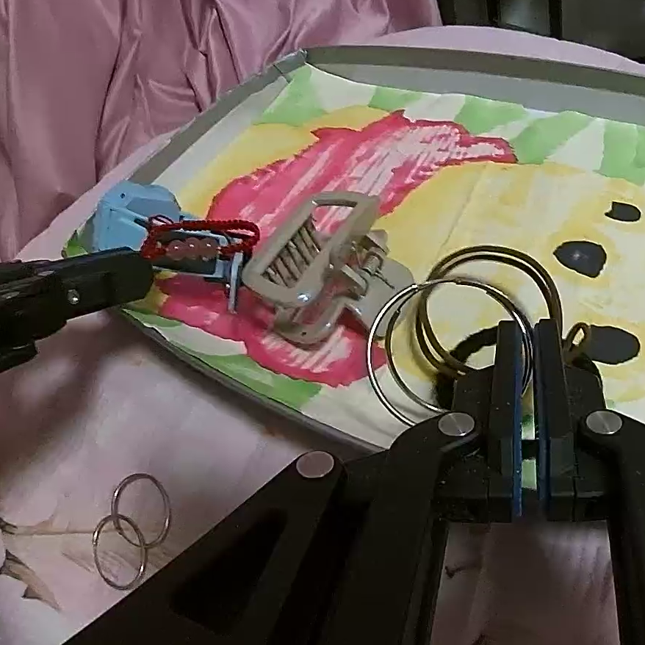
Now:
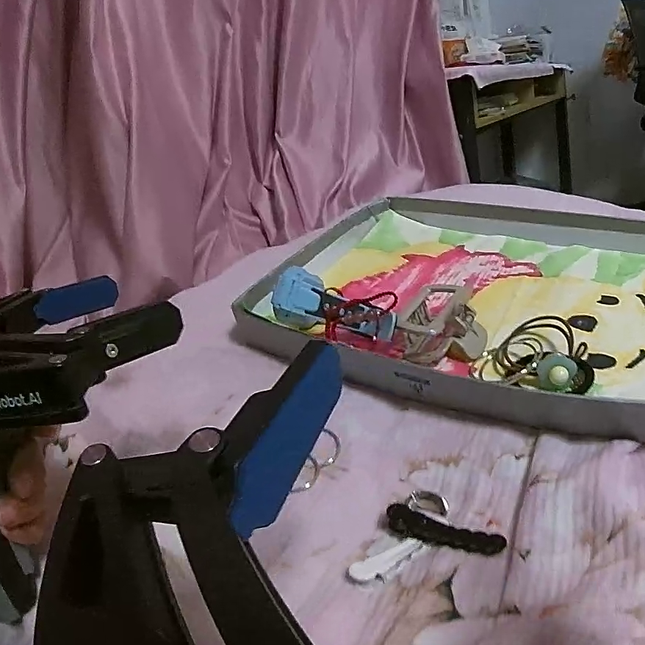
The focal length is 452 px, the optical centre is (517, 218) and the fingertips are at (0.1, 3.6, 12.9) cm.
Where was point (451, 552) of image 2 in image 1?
out of view
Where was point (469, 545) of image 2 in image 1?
out of view
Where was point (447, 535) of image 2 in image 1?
out of view
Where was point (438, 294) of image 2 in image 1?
[332, 208]
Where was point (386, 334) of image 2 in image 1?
[232, 297]
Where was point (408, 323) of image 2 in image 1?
[263, 280]
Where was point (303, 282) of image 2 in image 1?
[125, 210]
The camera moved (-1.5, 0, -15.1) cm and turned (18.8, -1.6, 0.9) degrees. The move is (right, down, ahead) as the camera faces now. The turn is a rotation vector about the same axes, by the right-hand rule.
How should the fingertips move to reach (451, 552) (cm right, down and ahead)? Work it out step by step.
Match in image 1: out of view, so can't triangulate
Depth ~ 15.6 cm
Right of the camera ~ -2.9 cm
Down from the camera ~ 14.6 cm
From the fingertips = (right, down, depth) - fingertips = (-2.9, 14.6, 15.6) - (0.1, 3.6, 12.9) = (-3.0, 11.0, 2.7) cm
Would closing now pinch that exact spot? no
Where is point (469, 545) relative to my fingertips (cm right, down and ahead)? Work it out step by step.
Match in image 1: out of view, so can't triangulate
Depth ~ 15.9 cm
Right of the camera ~ -2.1 cm
Down from the camera ~ 14.3 cm
From the fingertips = (right, down, depth) - fingertips = (-2.1, 14.3, 15.9) - (0.1, 3.6, 12.9) = (-2.2, 10.7, 3.0) cm
Would closing now pinch that exact spot? no
